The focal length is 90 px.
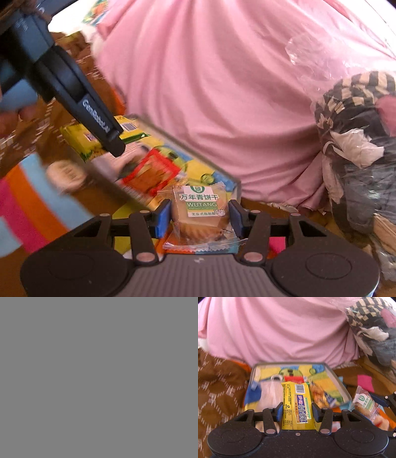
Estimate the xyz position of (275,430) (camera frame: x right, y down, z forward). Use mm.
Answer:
(-17, 36, 61)

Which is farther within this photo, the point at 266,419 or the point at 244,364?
the point at 244,364

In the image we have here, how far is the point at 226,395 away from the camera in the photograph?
212 millimetres

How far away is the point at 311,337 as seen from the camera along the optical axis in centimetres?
39.6

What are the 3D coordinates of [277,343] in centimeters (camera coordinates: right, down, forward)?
(-8.9, -16.8, 37.4)

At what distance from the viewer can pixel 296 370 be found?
0.428 meters

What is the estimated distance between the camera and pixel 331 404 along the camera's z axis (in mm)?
291

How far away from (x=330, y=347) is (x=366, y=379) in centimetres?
25.1

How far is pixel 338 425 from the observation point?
0.248m

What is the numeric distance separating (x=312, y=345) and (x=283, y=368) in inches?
7.01

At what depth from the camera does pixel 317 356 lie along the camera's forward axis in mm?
454

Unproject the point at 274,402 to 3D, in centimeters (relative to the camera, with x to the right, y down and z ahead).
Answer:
(-6.3, 5.4, 23.4)

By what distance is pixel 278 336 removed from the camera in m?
0.367

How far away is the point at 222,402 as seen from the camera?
0.196 metres

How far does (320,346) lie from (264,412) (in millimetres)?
433

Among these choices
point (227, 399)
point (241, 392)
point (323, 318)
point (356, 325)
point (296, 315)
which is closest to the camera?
point (227, 399)

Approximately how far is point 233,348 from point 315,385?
387 mm

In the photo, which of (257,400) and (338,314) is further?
(338,314)

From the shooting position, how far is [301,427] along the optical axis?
11.9cm

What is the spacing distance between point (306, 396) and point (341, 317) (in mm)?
509

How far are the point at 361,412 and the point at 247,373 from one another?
0.386m

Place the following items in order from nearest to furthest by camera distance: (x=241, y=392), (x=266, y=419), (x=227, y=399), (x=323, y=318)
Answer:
1. (x=266, y=419)
2. (x=227, y=399)
3. (x=241, y=392)
4. (x=323, y=318)

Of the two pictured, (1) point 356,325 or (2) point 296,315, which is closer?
(1) point 356,325
